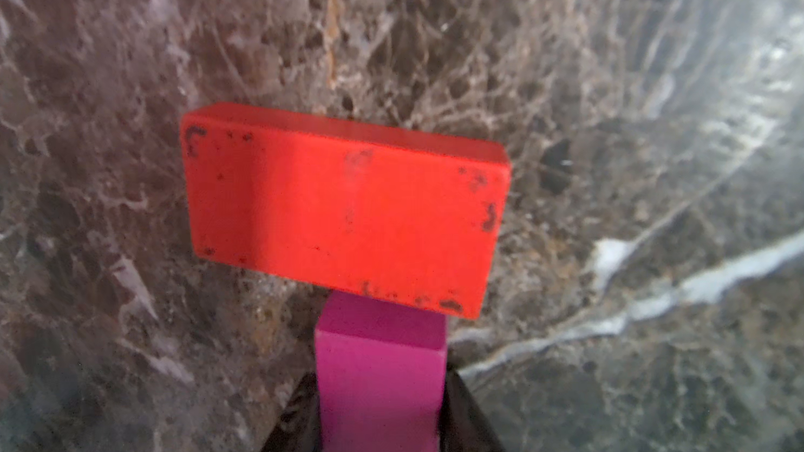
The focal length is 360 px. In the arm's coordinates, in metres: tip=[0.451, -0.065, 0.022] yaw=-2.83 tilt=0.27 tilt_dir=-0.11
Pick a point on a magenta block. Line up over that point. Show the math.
Magenta block: at (383, 353)
Spot straight below the gripper: (380, 390)
Error right in the image ≈ 0.003 m
Error up in the image ≈ 0.021 m
Image right, in the arm's axes = (cos(yaw), sin(yaw)) = (cos(-2.83), sin(-2.83)) = (-0.952, -0.307)
Image up, in the arm's axes = (-sin(yaw), cos(yaw)) = (0.307, -0.952)
Move = error right · image right + error up · image up = 0.003 · (-0.952, -0.307) + 0.021 · (0.307, -0.952) = (0.004, -0.021) m
New position = tip + move = (0.451, -0.065) + (0.004, -0.021) = (0.455, -0.086) m
Length of the move = √(0.004² + (-0.021)²) = 0.021 m
Lined up to begin with (within 0.02 m)? 0.021 ≥ 0.02, so no
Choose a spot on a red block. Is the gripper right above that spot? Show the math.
Red block: at (344, 206)
Spot straight below the gripper: (380, 390)
Error right in the image ≈ -0.005 m
Error up in the image ≈ 0.054 m
Image right, in the arm's axes = (cos(yaw), sin(yaw)) = (cos(-2.83), sin(-2.83)) = (-0.952, -0.307)
Image up, in the arm's axes = (-sin(yaw), cos(yaw)) = (0.307, -0.952)
Move = error right · image right + error up · image up = -0.005 · (-0.952, -0.307) + 0.054 · (0.307, -0.952) = (0.021, -0.050) m
New position = tip + move = (0.451, -0.065) + (0.021, -0.050) = (0.472, -0.115) m
Length of the move = √(0.021² + (-0.050)²) = 0.054 m
Lined up (within 0.02 m)? 0.054 ≥ 0.02, so no
